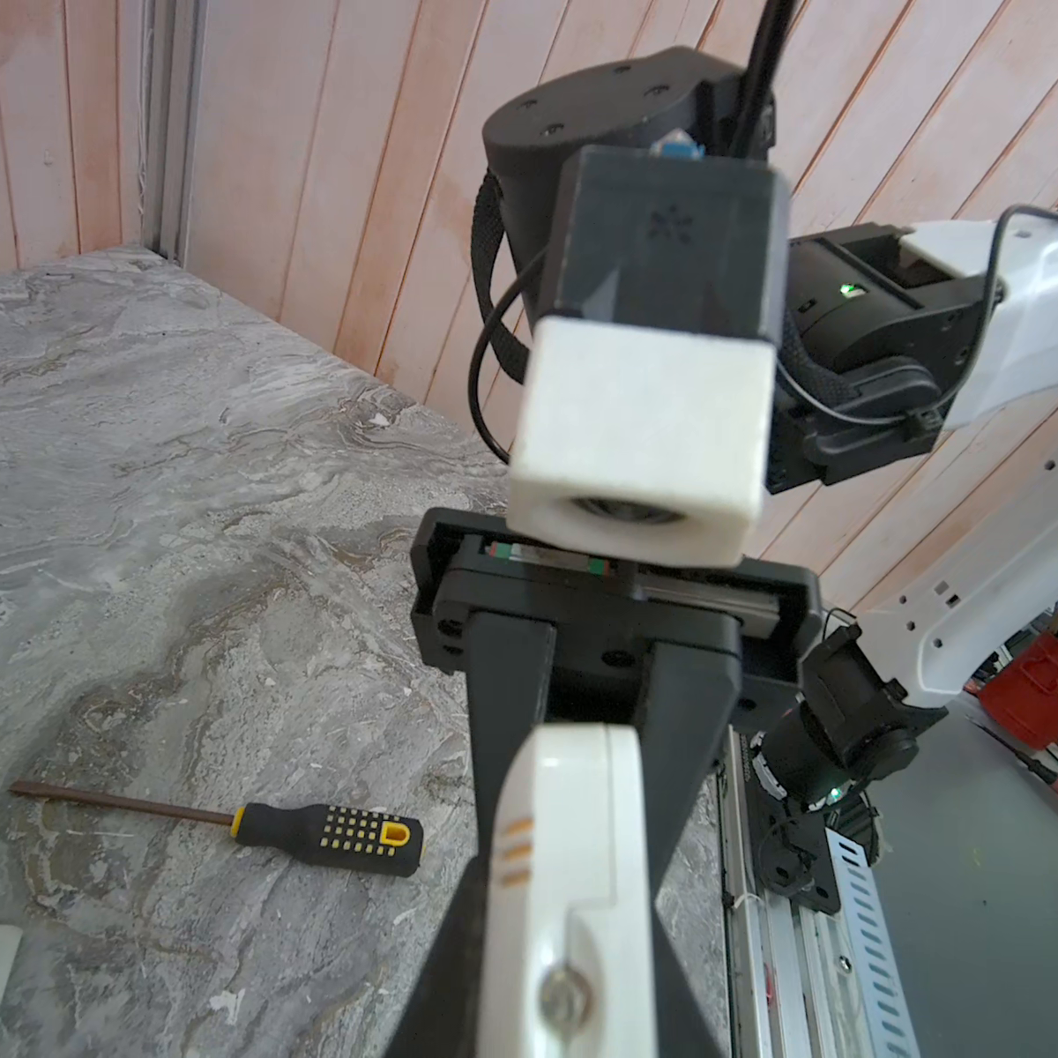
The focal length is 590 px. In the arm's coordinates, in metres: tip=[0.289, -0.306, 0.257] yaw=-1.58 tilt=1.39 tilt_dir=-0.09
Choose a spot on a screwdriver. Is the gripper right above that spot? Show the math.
Screwdriver: pixel (331, 835)
Where the gripper would land: below the picture
Error right in the picture ≈ -0.020 m
Error up in the picture ≈ 0.112 m
Picture right, in the arm's axes = (cos(yaw), sin(yaw)) = (cos(-1.58), sin(-1.58)) = (-0.009, -1.000)
Picture up, in the arm's axes = (-sin(yaw), cos(yaw)) = (1.000, -0.009)
Move = error right × picture right + error up × picture up = -0.020 × (-0.009, -1.000) + 0.112 × (1.000, -0.009) = (0.112, 0.019) m
New position = tip + move = (0.289, -0.306) + (0.112, 0.019) = (0.401, -0.287) m
Length of the move = √(0.112² + 0.019²) = 0.114 m
Lined up (within 0.02 m)? 0.114 ≥ 0.02, so no
